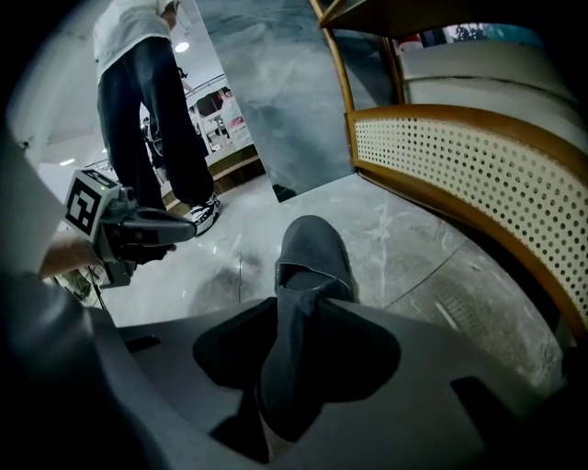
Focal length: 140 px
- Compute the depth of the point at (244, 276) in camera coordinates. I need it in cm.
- 24.9 centimeters
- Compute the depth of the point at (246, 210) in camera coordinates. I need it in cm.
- 47.2 centimeters
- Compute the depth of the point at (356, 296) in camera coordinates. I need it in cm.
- 16.5 centimeters
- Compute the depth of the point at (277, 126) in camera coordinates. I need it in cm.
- 30.6 centimeters
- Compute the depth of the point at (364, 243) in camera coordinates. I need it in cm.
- 22.2 centimeters
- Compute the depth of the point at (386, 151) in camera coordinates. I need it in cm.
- 24.1 centimeters
